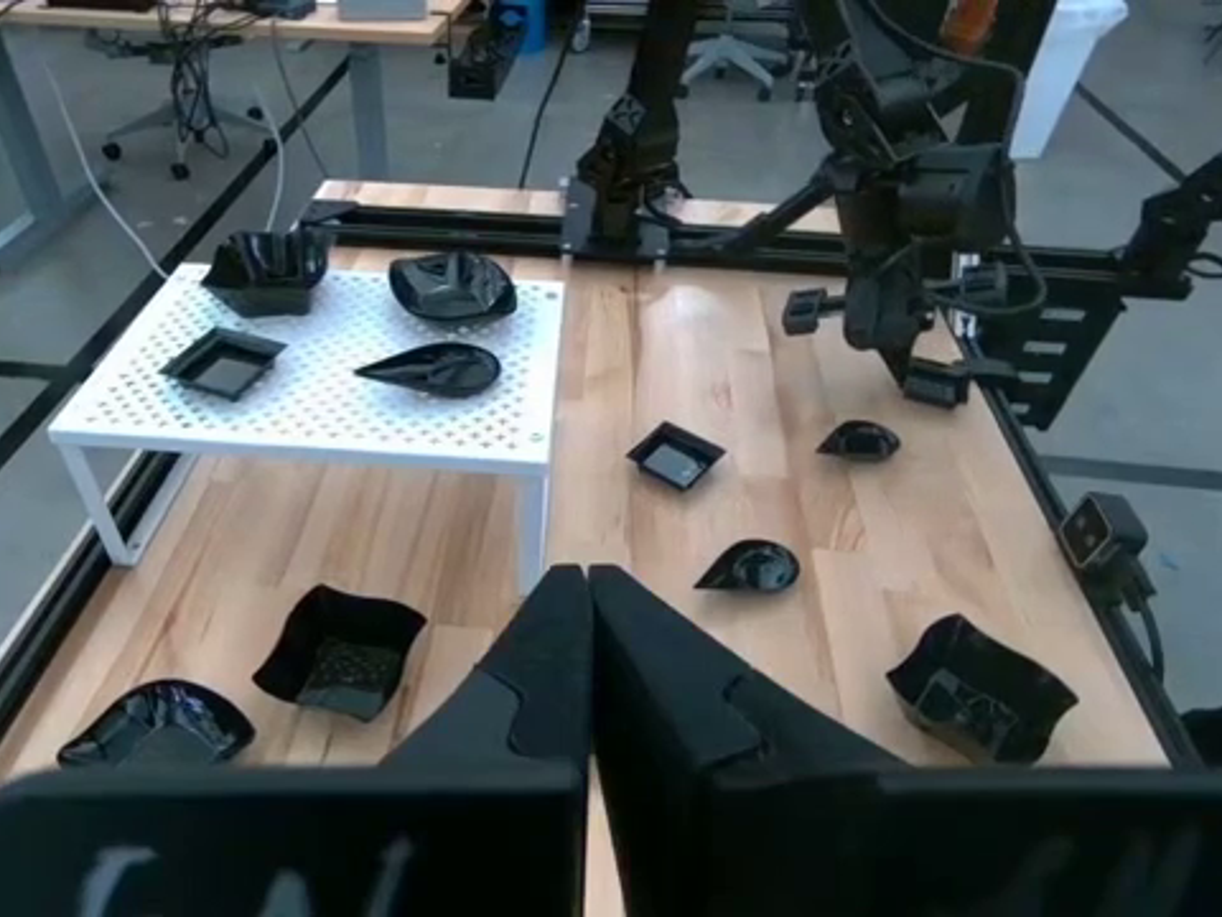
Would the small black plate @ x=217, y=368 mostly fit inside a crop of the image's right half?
no
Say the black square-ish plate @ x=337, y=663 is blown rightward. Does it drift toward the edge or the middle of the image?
the middle
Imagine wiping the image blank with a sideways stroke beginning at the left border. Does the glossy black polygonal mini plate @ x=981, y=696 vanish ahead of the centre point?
no
